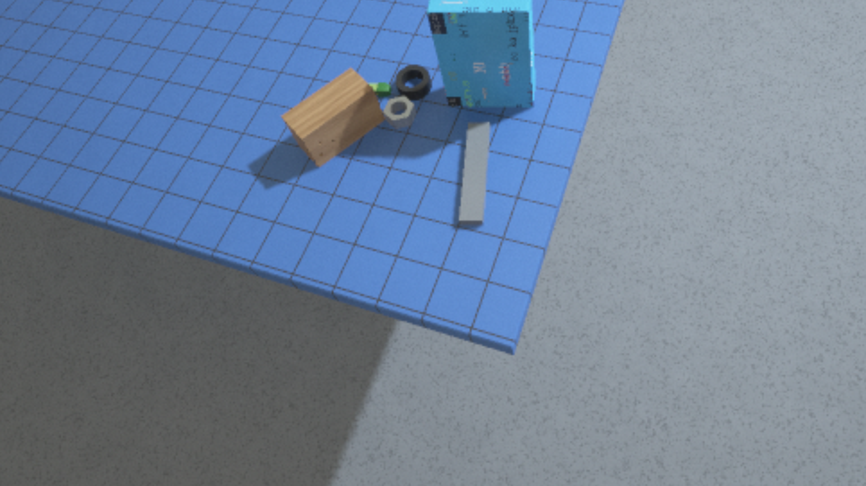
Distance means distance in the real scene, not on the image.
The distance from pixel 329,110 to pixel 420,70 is 156 mm.
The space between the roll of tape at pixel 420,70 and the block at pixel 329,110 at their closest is 42 mm.
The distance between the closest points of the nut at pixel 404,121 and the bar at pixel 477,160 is 82 mm.
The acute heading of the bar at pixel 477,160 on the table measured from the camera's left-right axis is 84°.
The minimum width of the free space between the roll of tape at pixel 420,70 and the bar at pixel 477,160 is 90 mm.
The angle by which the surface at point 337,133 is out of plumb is 0°.
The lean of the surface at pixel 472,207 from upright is 89°.
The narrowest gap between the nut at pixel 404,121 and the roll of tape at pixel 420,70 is 9 mm.
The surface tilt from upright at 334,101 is 89°.
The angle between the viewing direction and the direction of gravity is 28°.
